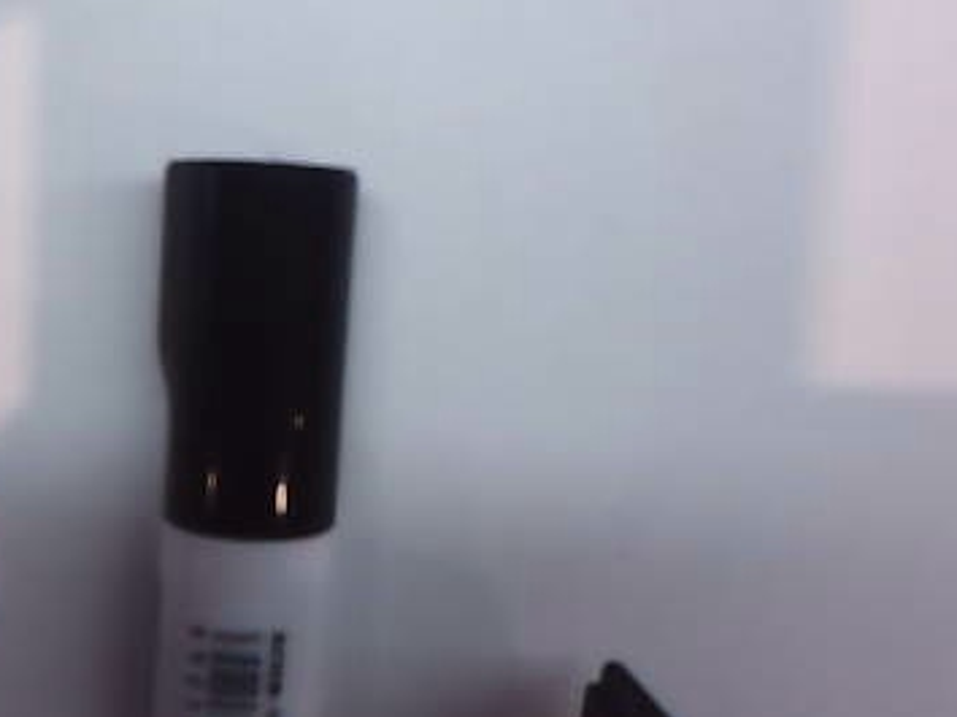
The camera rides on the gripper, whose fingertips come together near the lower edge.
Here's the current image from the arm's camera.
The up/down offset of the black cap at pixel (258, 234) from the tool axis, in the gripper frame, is 3 cm up.
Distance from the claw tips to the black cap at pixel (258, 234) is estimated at 4 cm.
